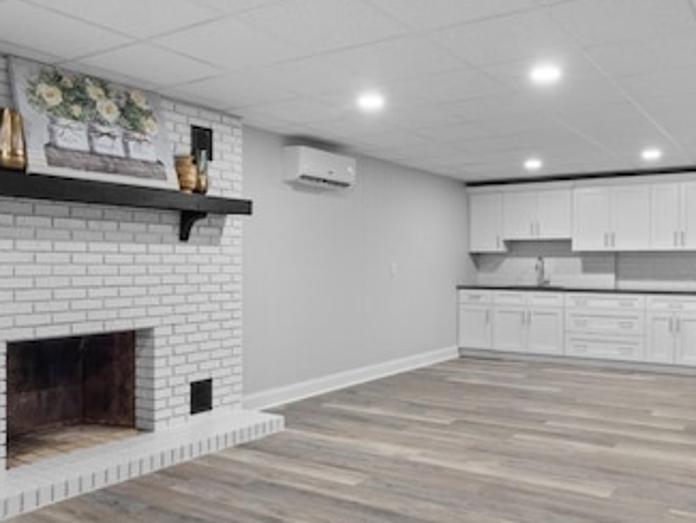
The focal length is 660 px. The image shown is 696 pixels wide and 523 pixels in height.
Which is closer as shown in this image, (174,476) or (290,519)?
(290,519)

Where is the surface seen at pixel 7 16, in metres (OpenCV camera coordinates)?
(-1.54, -1.12, 3.19)

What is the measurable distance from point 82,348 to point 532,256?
582 cm

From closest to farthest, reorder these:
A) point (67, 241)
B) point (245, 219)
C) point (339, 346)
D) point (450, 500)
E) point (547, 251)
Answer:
point (450, 500) → point (67, 241) → point (245, 219) → point (339, 346) → point (547, 251)

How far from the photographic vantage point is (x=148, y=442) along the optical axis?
14.3 ft

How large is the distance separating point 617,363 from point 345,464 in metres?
4.60

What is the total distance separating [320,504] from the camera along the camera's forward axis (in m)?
3.47

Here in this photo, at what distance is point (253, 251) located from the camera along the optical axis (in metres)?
5.56

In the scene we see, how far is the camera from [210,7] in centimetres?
298

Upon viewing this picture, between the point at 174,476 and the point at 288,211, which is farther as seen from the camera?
the point at 288,211

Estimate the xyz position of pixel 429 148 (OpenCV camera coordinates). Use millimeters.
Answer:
(801, -1081, 6290)

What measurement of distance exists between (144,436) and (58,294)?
1.12 metres

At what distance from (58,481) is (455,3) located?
3.11 m

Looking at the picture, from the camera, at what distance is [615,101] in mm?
4274

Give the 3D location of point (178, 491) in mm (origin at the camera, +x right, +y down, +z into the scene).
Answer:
(-904, 1255, 3730)

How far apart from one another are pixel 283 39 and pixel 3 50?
155 cm

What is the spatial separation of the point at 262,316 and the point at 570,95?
3039 millimetres

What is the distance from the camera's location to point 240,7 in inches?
116

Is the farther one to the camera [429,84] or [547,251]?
[547,251]

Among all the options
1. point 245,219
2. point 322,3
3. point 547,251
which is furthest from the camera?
point 547,251

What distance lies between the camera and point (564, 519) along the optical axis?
3.14 metres

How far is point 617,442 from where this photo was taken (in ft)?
14.6

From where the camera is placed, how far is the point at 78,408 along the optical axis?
510 centimetres
